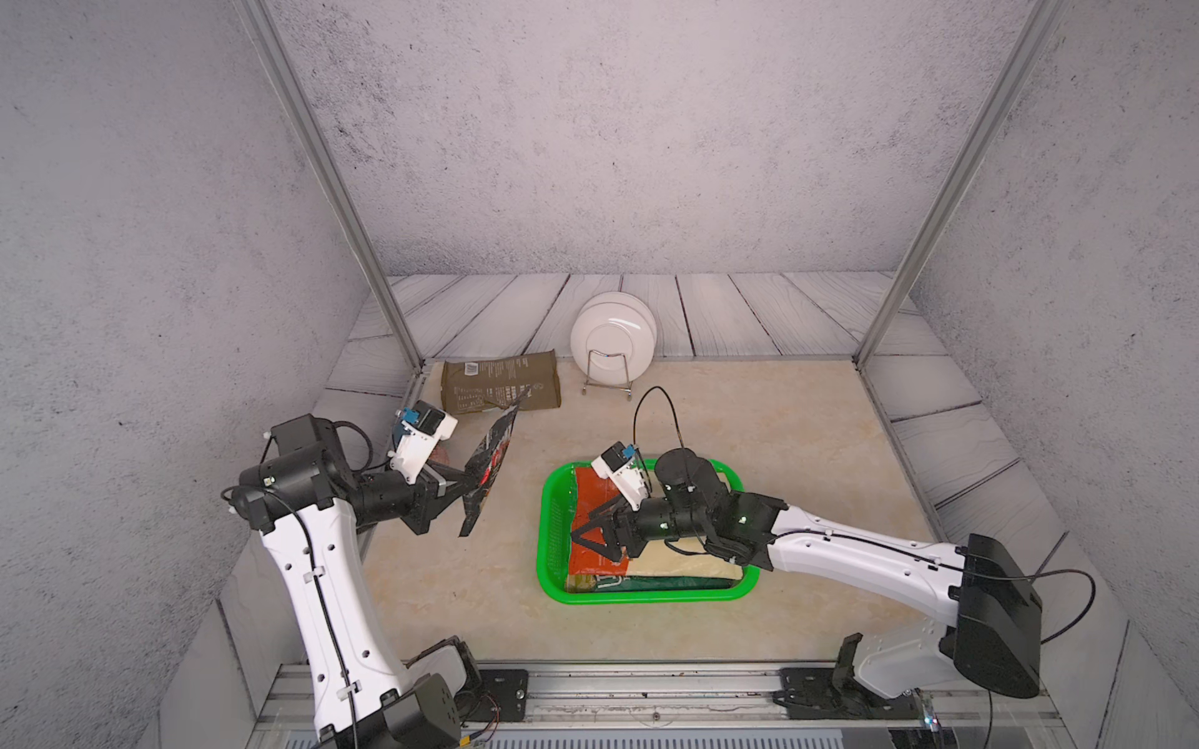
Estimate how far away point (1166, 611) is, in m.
0.58
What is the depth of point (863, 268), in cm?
107.5
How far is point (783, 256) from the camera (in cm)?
104.4
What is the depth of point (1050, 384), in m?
0.73
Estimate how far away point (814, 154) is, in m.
0.89
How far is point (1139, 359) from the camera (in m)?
0.61
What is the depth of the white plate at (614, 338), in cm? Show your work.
Physical size ~ 20.5 cm
Edges: (571, 328), (656, 348)
Apparent size = sqrt((656 - 571)**2 + (348 - 328)**2) = 87 px
Focal length ~ 470 px
Depth = focal length * physical size / apparent size = 470 * 20.5 / 87 = 110.7 cm
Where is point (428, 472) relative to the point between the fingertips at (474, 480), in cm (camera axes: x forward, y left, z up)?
-8.3, 3.2, 2.5
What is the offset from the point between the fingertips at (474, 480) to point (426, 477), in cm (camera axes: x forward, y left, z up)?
-9.7, 2.8, 2.1
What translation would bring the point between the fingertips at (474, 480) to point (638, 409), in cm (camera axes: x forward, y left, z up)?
-0.7, -22.3, 9.7
